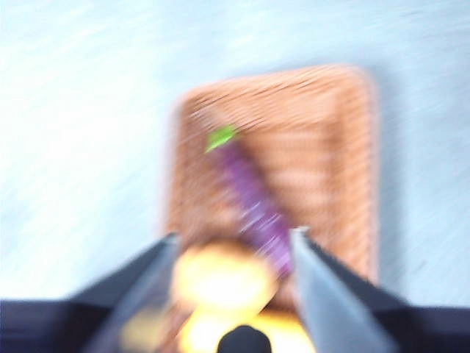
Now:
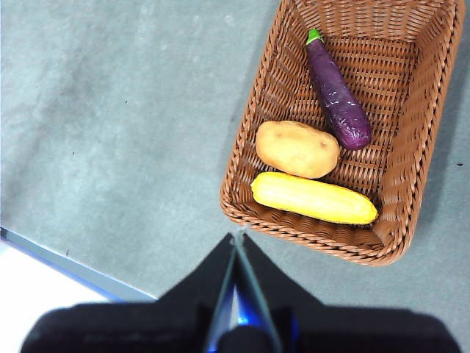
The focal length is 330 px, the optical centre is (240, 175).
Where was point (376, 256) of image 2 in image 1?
out of view
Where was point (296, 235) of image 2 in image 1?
out of view
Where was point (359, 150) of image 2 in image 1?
hidden
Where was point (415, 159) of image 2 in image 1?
hidden
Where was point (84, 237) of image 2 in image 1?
out of view
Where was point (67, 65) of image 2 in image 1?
out of view
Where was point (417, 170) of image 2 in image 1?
hidden
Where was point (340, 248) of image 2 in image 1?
out of view
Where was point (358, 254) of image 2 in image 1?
out of view
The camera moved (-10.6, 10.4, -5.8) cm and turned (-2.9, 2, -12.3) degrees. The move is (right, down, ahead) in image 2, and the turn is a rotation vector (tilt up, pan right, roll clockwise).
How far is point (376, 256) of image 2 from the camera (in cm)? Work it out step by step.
Same point in image 1: out of view, so can't triangulate
Depth ≈ 29.6 cm
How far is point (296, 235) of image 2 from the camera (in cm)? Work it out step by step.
Same point in image 1: out of view, so can't triangulate
Depth ≈ 32.7 cm
